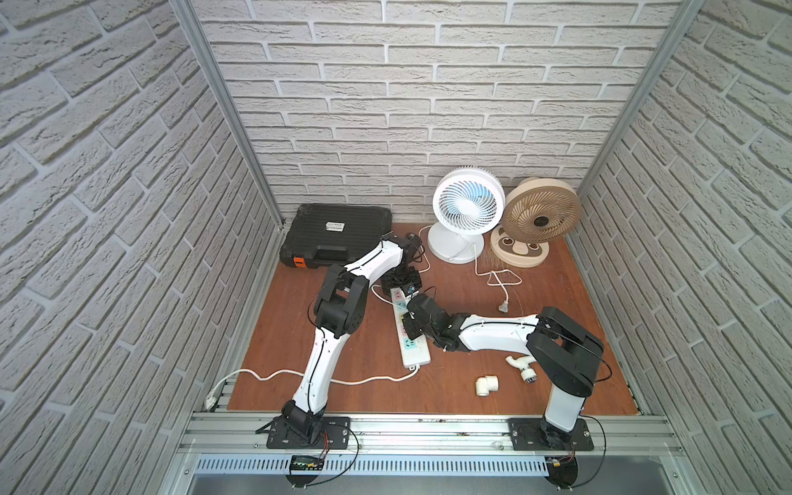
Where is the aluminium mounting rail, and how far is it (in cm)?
(377, 435), 77.2 cm
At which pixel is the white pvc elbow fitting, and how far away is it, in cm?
(484, 385), 80.9 cm
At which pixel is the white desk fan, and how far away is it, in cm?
(469, 201), 90.4 cm
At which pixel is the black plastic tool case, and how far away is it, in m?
(319, 236), 1.099 m
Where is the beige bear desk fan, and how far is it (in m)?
(538, 212), 0.918 m
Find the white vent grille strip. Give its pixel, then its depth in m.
(335, 465), 0.718 m
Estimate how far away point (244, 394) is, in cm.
81.8
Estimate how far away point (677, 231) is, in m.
0.741
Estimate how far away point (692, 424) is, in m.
0.712
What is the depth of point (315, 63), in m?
0.816
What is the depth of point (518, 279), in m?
1.036
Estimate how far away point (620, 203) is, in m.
0.947
